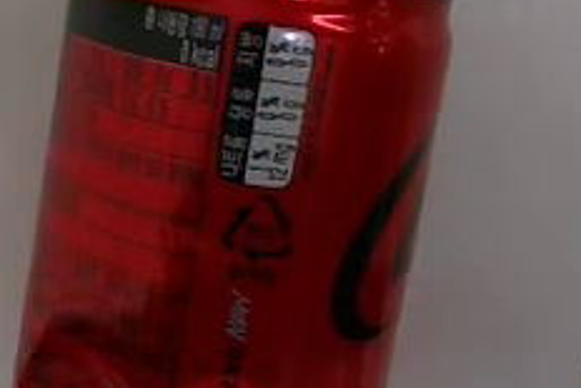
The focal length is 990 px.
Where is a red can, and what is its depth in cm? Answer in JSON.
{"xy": [221, 314], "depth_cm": 12.0}
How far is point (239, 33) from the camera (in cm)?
11.2
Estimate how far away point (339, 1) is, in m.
0.113
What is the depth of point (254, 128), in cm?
11.5
